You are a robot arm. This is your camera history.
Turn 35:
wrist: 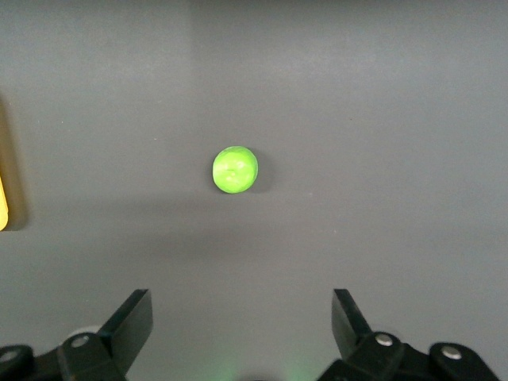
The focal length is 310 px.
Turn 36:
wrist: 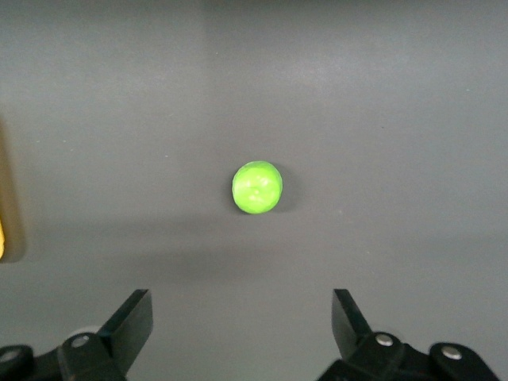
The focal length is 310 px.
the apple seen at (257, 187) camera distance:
42.2 centimeters
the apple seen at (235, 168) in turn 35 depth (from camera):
47.7 centimeters
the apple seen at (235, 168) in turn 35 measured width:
7.4 centimeters
